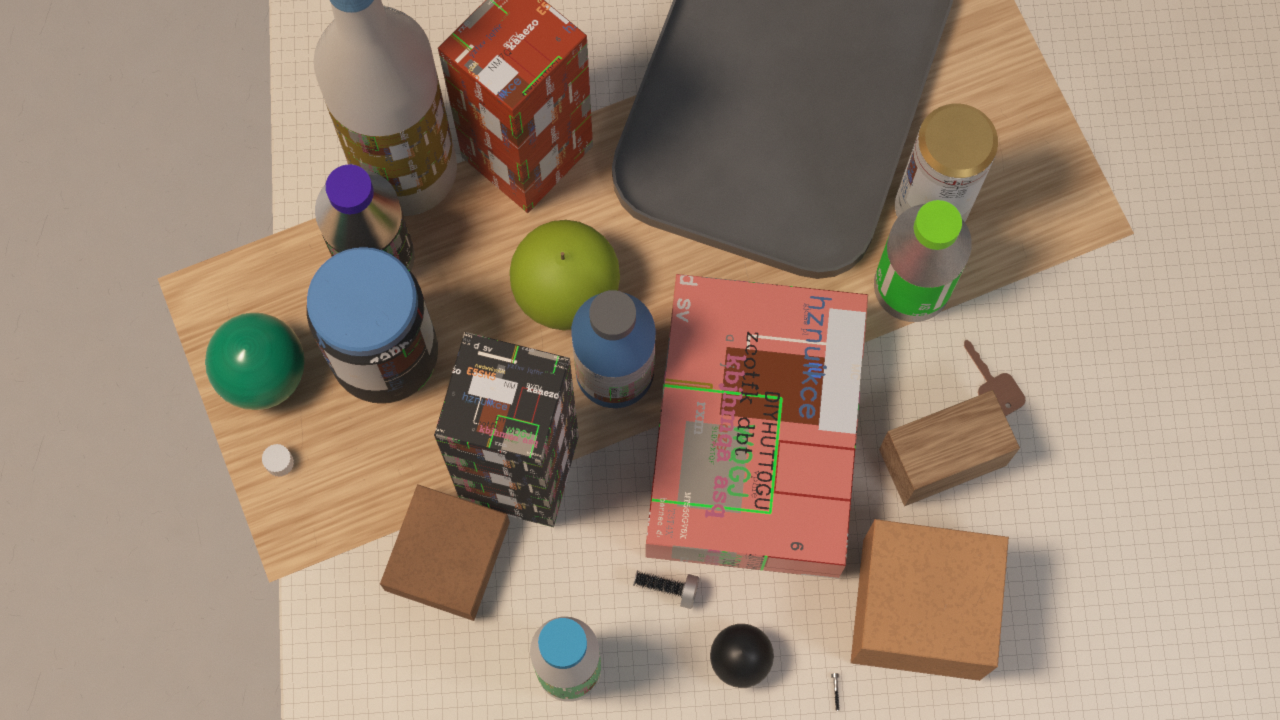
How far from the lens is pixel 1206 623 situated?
1.373 m

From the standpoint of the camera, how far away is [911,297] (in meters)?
1.382

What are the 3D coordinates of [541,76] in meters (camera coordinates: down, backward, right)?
(-0.181, -1.281, -0.063)

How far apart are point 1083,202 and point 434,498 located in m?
0.515

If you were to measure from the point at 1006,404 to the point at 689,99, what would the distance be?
0.321 m

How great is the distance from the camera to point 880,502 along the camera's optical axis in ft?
4.582

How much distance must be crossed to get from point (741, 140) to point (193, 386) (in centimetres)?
110.3

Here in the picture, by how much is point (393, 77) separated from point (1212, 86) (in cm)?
62.1

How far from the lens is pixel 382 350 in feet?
4.279

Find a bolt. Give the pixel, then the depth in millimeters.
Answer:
(670, 586), 1365 millimeters

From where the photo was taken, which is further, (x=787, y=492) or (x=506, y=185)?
(x=506, y=185)

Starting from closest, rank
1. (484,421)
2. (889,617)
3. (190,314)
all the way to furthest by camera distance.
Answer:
(484,421) < (889,617) < (190,314)

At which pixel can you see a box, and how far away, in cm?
[445,552], 135.6 cm

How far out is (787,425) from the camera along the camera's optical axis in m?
1.359

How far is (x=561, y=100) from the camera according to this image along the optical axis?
133.9 centimetres

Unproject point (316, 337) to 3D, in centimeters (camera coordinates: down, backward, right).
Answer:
(-1.5, -131.6, -21.2)

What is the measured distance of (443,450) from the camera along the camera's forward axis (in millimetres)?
1240

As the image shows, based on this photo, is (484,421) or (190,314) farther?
(190,314)

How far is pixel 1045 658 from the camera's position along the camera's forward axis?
1.367 m
